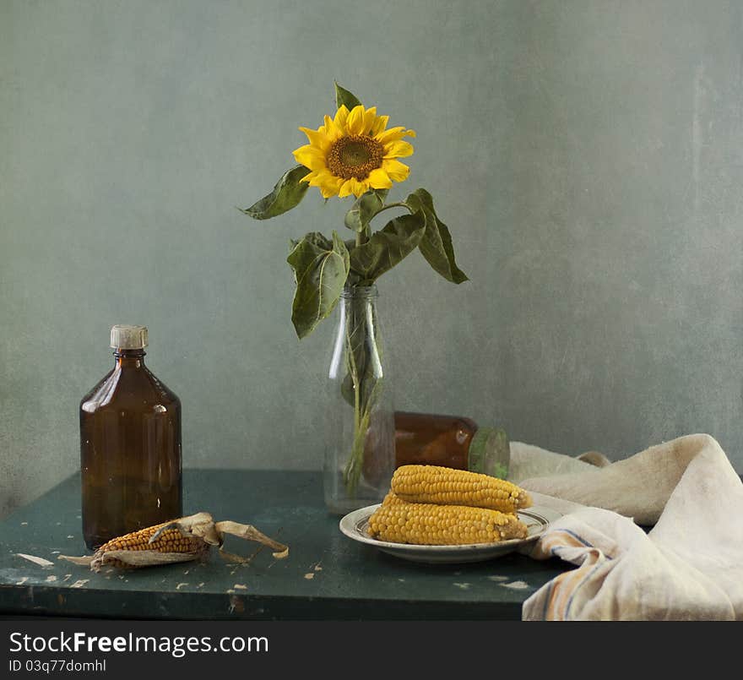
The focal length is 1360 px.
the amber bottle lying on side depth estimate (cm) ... 166
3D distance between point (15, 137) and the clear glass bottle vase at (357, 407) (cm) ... 75
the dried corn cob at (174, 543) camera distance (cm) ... 139
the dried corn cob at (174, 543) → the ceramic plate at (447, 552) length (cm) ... 28
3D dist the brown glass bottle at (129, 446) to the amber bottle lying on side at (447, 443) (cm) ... 42
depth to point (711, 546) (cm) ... 141
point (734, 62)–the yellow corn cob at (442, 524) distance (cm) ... 89
